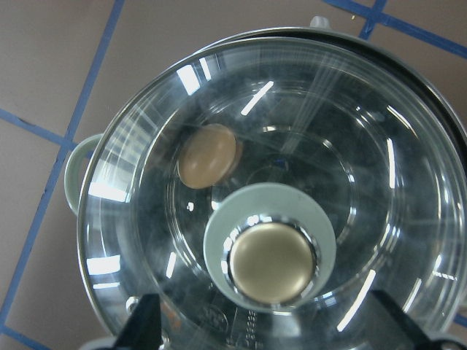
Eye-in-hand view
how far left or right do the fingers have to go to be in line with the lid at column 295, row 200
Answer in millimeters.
right: 15 millimeters
